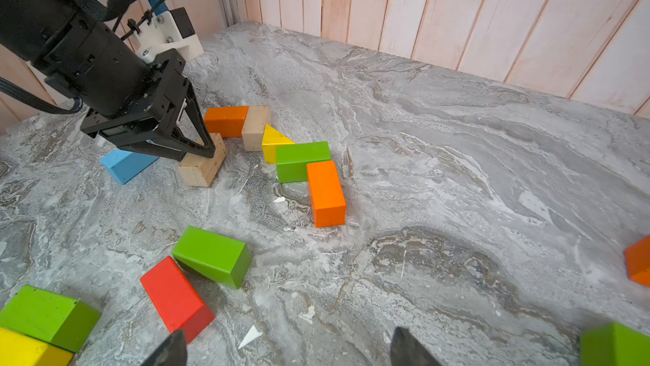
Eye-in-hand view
- Quick one: is the orange brick at 327,198 leftward of the tool tip? Write 1 for yes and 0 for no.
- 0
- Which would be closer to the fingertips, the red block at 184,312 or the green brick at 57,319? Reply in plain English.
- Of the green brick at 57,319 and the red block at 184,312, the fingertips are closer to the red block.
- Camera-to-orange brick at 327,198 range? Reply in plain English.
- The orange brick at 327,198 appears at a camera distance of 24.9 cm.
